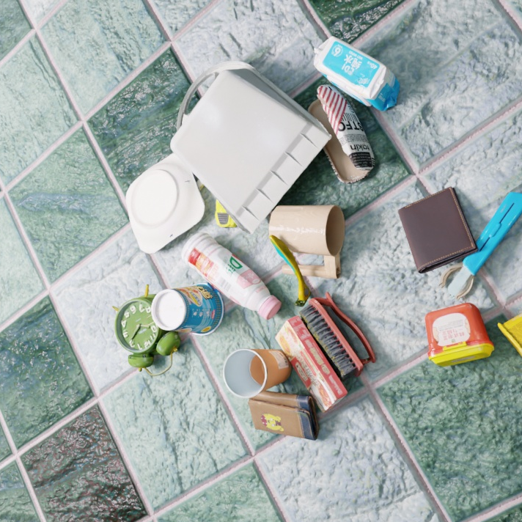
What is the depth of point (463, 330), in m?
0.969
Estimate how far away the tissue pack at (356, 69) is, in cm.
108.5
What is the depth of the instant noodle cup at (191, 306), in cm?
118.6
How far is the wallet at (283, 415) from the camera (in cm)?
112.7
